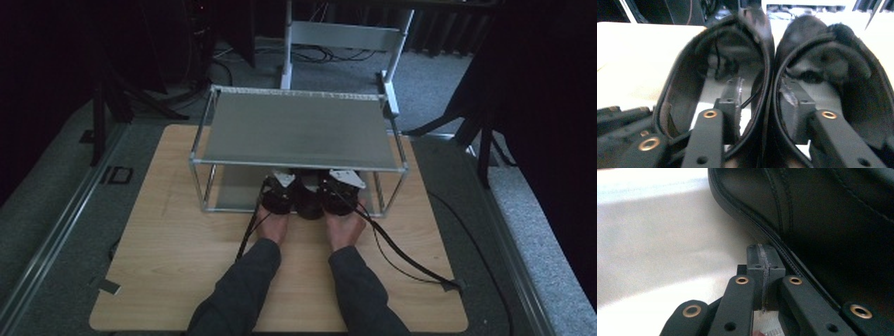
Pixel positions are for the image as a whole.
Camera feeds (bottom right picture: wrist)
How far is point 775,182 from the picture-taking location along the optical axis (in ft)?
0.288

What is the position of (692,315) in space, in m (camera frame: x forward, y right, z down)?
(0.055, -0.020, 0.023)

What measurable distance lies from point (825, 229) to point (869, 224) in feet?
0.076

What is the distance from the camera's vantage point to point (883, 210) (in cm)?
7.8

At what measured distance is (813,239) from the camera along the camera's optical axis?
0.298 ft

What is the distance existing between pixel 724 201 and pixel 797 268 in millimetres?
82

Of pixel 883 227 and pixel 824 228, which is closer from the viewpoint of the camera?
pixel 883 227

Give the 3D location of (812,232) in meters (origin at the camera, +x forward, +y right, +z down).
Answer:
(0.089, 0.039, -0.011)

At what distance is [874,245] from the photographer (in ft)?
0.263

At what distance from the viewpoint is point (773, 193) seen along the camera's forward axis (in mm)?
92

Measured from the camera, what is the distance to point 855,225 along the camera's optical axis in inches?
3.42

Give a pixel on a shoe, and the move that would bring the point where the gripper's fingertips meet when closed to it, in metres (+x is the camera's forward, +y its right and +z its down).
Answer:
(825,220), offset (-0.016, 0.041, -0.028)

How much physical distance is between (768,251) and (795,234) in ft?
0.065

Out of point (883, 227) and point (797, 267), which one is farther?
point (797, 267)

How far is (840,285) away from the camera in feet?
0.296

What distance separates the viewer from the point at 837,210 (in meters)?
0.090

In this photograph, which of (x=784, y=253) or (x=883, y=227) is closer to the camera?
(x=883, y=227)

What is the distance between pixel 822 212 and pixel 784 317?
0.068 meters
